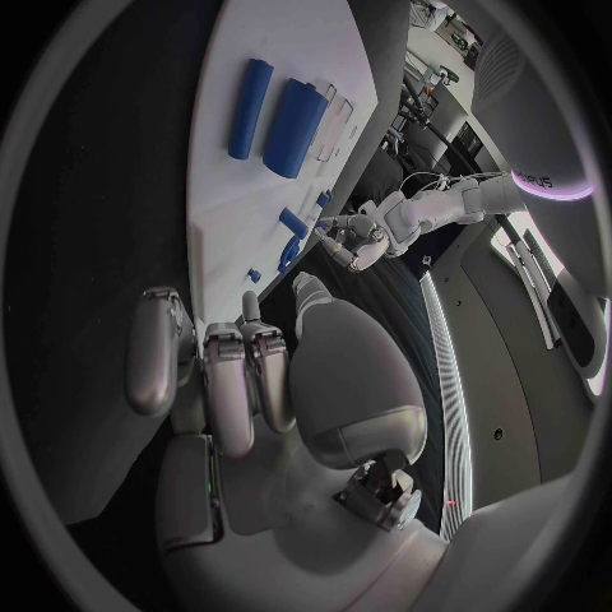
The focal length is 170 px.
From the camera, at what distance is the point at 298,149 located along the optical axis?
0.11m

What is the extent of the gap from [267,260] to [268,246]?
0.03 m

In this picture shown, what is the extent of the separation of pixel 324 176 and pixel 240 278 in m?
0.21

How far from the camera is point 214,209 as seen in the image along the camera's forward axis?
0.11 metres

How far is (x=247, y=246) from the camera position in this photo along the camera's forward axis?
173 mm

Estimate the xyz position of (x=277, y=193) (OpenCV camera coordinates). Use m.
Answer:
(-0.028, -0.099, 0.171)

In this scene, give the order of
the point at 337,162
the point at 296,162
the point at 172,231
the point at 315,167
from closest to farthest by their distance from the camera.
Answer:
the point at 172,231 → the point at 296,162 → the point at 315,167 → the point at 337,162

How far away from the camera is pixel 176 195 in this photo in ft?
0.27

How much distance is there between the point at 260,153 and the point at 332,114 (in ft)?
0.30

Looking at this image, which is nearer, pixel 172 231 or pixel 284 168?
pixel 172 231

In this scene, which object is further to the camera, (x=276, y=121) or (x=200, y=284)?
(x=200, y=284)

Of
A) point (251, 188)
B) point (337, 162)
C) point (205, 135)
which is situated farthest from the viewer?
point (337, 162)

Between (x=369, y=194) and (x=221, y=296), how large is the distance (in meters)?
1.56

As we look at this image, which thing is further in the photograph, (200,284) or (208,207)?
(200,284)

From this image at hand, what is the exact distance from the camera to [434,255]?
3.22 metres

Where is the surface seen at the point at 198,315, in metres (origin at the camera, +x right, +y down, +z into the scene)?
(-0.113, 0.008, 0.166)

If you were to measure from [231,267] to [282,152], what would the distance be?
0.326 feet

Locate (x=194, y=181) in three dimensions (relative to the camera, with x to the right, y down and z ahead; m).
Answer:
(-0.067, -0.061, 0.083)

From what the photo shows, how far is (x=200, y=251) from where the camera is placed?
11.1 cm

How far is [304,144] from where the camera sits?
10.7cm

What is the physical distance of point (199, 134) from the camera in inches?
2.57

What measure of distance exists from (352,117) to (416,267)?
416.0 cm

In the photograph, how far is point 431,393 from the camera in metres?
1.37
